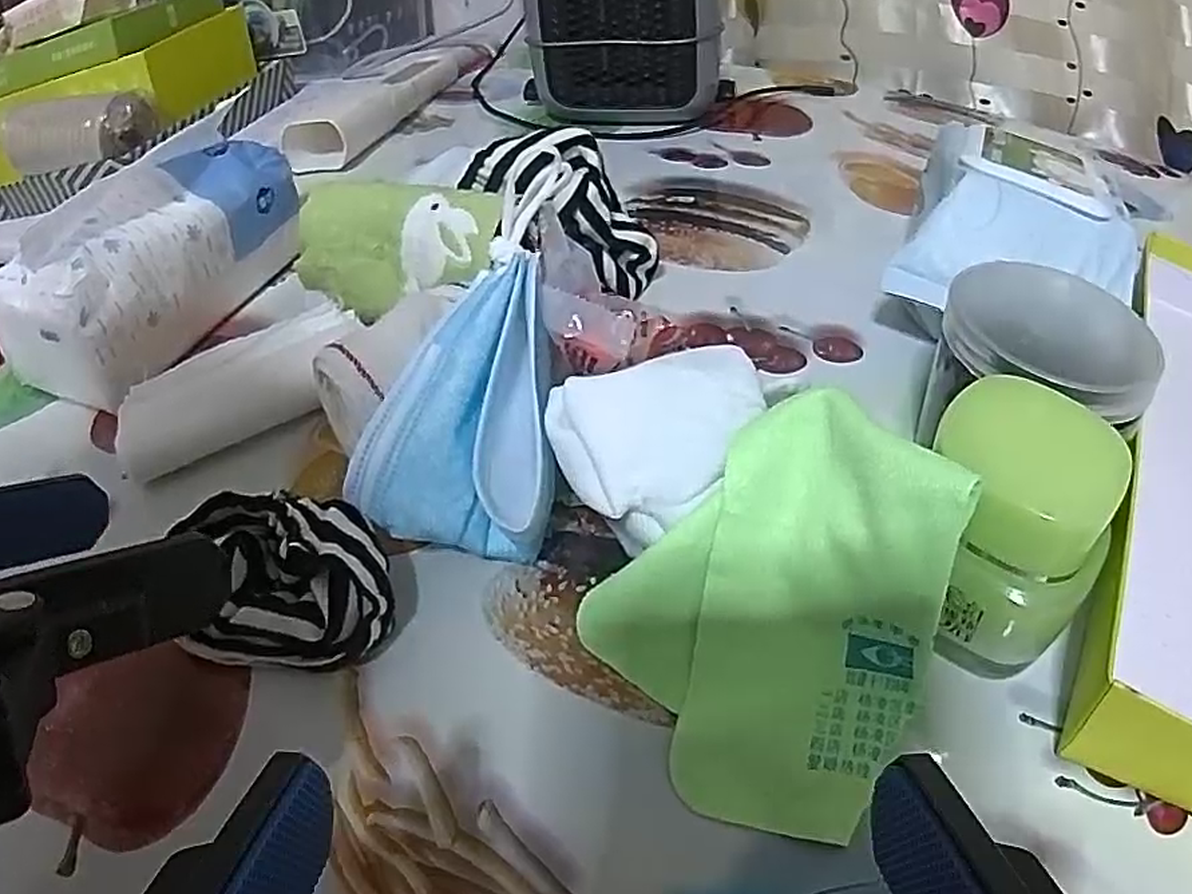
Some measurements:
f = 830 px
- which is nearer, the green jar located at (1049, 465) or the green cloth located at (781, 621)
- the green jar
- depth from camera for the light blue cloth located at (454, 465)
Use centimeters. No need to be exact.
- 22 cm
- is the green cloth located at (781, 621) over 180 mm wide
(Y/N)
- N
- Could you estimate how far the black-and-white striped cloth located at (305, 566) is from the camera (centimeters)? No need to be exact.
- 20 cm
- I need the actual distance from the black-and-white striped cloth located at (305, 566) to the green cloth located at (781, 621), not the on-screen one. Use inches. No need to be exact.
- 5 in
